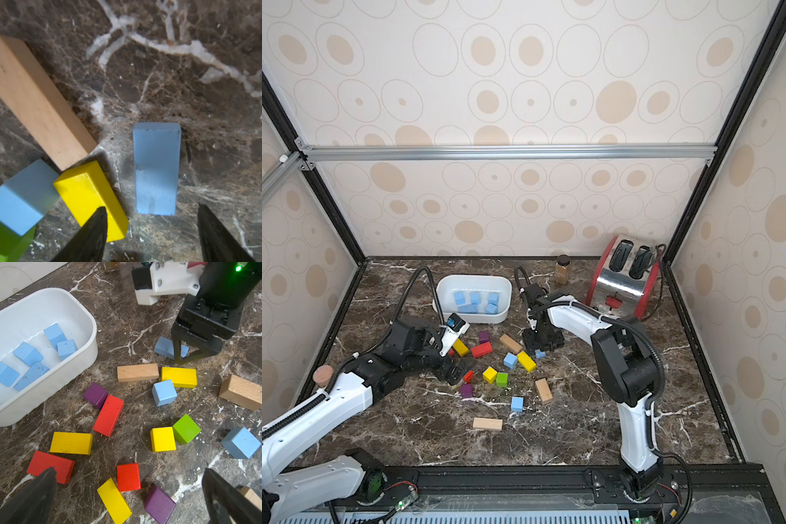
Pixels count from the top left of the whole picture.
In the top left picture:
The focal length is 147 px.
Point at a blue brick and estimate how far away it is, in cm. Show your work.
Position in the image: (156, 167)
Endpoints: (135, 168), (178, 169)
Span in pixels = √((178 - 135)² + (169 - 168)²) = 43 px
Actual span ≈ 2.8 cm
Distance from the camera = focal length × actual span / span in pixels = 147 × 2.8 / 43 = 9.6 cm
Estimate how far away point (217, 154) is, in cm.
10.4
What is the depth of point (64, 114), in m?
0.09
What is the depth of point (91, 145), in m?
0.10
